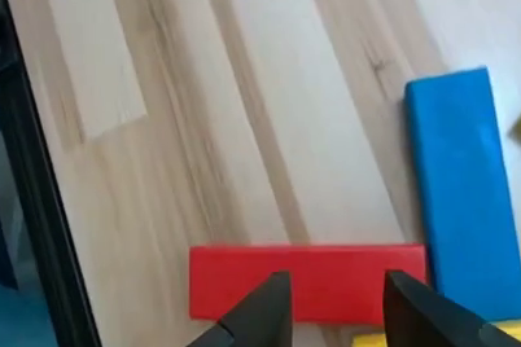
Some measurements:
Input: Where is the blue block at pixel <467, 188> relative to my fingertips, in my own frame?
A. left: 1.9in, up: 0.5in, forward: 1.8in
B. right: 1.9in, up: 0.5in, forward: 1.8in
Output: B
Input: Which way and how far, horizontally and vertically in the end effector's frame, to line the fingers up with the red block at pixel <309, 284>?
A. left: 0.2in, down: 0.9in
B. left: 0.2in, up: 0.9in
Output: A
